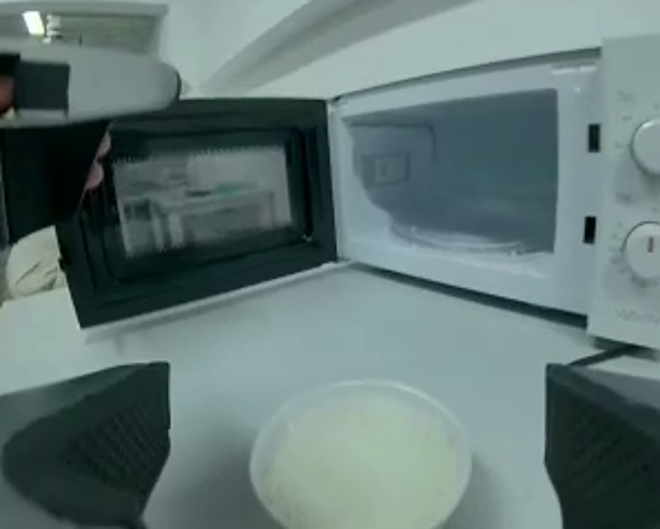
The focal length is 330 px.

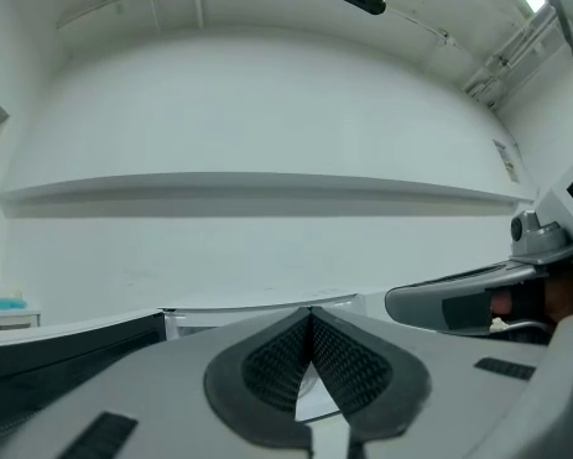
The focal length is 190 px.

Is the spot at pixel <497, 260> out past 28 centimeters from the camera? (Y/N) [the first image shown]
Y

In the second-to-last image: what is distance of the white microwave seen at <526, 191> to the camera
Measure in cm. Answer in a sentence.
The camera is separated from the white microwave seen at <526, 191> by 50.4 centimeters.

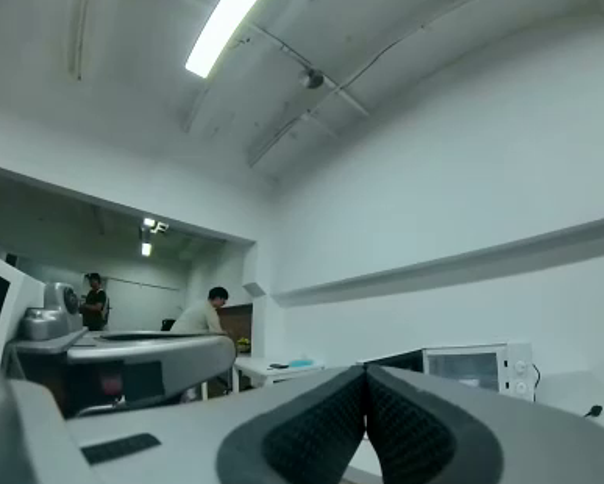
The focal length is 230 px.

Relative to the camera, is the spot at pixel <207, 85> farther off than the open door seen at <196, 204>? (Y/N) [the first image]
Y

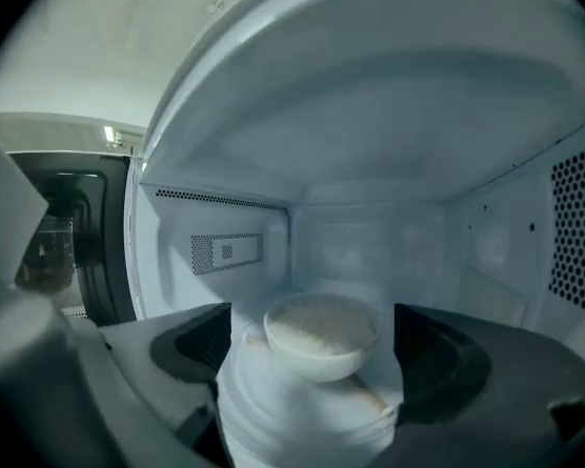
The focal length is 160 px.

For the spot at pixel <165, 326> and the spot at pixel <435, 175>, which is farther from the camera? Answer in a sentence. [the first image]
Of the two, the spot at pixel <165, 326> and the spot at pixel <435, 175>, the farther is the spot at pixel <435, 175>.

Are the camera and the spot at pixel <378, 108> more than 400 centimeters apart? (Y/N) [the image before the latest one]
N

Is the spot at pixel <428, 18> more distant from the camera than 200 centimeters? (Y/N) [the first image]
N

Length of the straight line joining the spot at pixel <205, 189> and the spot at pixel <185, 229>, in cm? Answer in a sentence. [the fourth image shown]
The spot at pixel <185, 229> lies at a distance from the spot at pixel <205, 189> of about 5.4 centimeters.

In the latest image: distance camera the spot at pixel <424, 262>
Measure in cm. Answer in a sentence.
The spot at pixel <424, 262> is at a depth of 19.7 centimeters.

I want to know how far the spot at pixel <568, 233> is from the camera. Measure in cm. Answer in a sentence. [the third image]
The spot at pixel <568, 233> has a depth from the camera of 67.5 centimeters.

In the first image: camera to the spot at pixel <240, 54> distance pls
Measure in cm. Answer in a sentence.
The camera's distance to the spot at pixel <240, 54> comes out to 143.0 centimeters.

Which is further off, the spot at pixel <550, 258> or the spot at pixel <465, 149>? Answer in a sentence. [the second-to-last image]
Comparing how far the spot at pixel <550, 258> and the spot at pixel <465, 149> are from the camera, the farther is the spot at pixel <465, 149>.

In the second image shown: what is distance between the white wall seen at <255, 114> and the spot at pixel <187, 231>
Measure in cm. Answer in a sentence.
Measured point to point, the white wall seen at <255, 114> and the spot at pixel <187, 231> are 63.7 centimeters apart.

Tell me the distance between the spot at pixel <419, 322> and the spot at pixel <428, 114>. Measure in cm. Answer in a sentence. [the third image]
Between the spot at pixel <419, 322> and the spot at pixel <428, 114>, the distance is 147.6 centimeters.

